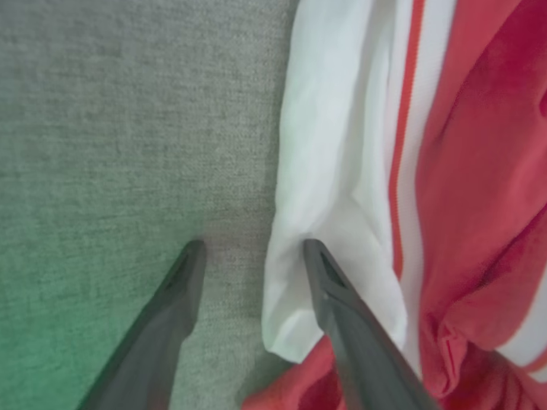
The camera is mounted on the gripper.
How far off is the point at (196, 404) from whoever took this picture in millimetres?
Answer:
Around 94 millimeters
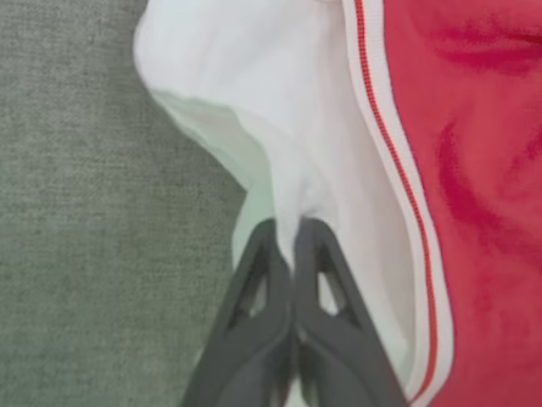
How far off is the point at (234, 94) from whoever took this picture in millimetres?
Answer:
Around 154 millimeters
